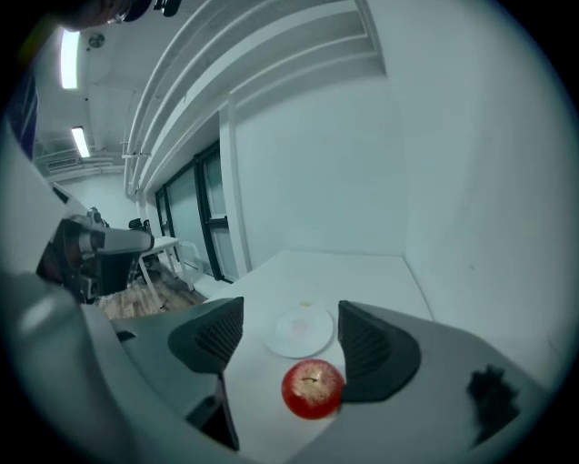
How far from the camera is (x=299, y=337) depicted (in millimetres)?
242

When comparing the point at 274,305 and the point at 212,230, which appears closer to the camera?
the point at 274,305

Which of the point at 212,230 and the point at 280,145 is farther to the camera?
the point at 212,230

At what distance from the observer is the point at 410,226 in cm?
42.0

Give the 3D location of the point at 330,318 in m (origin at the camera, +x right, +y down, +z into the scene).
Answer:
(0.092, 0.198, 0.274)

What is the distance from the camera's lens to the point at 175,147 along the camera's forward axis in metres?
1.16

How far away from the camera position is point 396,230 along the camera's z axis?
0.49m

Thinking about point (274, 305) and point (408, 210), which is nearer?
point (274, 305)

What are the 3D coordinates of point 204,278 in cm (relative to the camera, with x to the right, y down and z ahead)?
(-129.4, 70.9, 182.5)

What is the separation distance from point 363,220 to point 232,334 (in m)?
0.61

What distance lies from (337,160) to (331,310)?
1.853 ft

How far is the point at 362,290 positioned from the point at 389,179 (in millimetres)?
438

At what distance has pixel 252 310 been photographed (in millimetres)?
333

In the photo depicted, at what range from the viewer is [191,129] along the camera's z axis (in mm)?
939

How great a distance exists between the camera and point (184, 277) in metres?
1.88

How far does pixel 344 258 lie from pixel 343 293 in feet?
0.77

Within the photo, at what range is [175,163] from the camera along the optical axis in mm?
1450

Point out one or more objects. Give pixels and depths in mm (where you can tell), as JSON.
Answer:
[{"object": "plate", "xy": [301, 332], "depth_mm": 252}, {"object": "apple", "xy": [312, 388]}]
